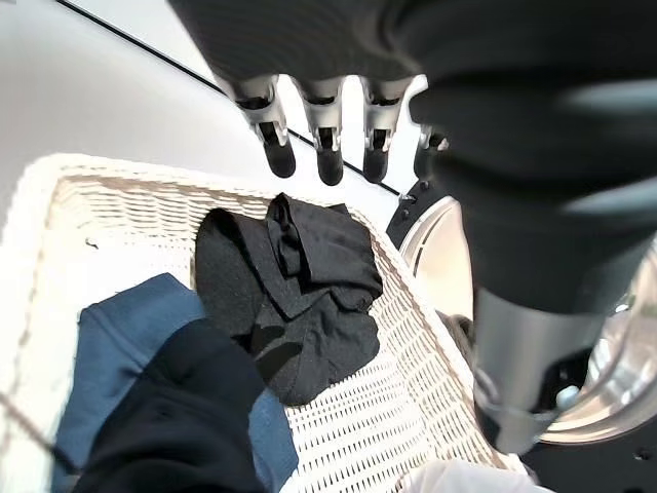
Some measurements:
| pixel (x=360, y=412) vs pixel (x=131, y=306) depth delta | 57 millimetres. |
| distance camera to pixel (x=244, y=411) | 189 millimetres. |
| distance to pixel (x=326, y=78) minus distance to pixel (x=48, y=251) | -144 millimetres. |
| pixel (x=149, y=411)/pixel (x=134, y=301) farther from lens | Pixel (x=134, y=301). |
